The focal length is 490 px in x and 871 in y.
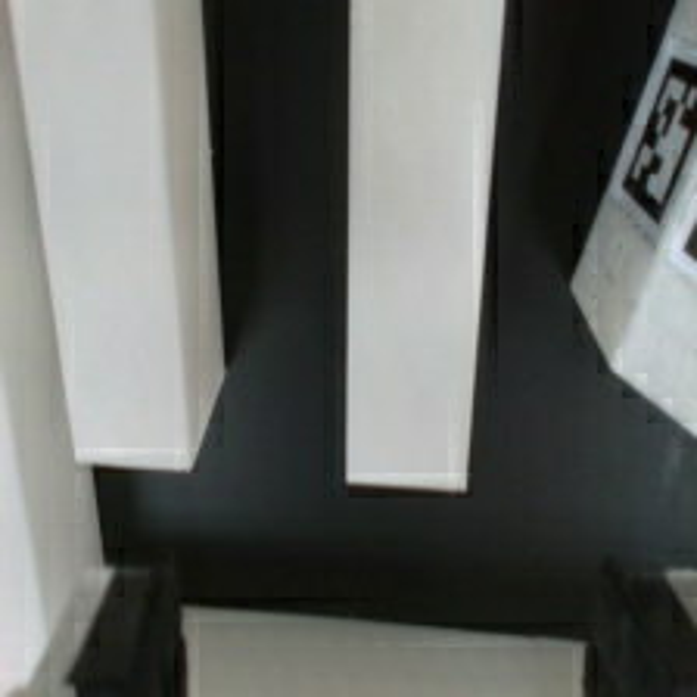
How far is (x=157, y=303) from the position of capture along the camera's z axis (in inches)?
4.52

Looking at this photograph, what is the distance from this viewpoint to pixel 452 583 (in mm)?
167

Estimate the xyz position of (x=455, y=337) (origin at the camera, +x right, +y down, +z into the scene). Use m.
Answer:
(0.024, -0.001, 0.113)

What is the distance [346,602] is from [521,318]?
0.08 meters

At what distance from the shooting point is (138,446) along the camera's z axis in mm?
124

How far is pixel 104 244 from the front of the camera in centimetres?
11.2

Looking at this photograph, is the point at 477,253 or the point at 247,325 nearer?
the point at 477,253

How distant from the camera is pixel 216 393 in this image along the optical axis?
14.4cm

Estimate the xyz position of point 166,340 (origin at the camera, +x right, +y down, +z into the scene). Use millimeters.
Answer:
(-44, 0, 117)

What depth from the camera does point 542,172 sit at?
133 mm

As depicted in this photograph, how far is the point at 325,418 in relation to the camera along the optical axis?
155 mm

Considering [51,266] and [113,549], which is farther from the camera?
[113,549]

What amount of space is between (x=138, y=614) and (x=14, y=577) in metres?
0.10

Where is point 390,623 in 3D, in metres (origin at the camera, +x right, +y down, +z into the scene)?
(0.013, 0.055, 0.172)

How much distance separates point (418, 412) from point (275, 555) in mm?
73

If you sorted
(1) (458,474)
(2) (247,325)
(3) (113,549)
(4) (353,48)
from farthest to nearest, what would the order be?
1. (3) (113,549)
2. (2) (247,325)
3. (1) (458,474)
4. (4) (353,48)

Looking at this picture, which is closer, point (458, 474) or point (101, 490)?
point (458, 474)

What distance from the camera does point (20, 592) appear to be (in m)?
0.14

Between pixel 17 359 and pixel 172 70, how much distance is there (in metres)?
0.06

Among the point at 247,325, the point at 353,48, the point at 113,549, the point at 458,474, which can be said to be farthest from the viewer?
the point at 113,549

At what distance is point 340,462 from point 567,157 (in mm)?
83

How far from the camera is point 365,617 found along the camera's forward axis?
173 mm
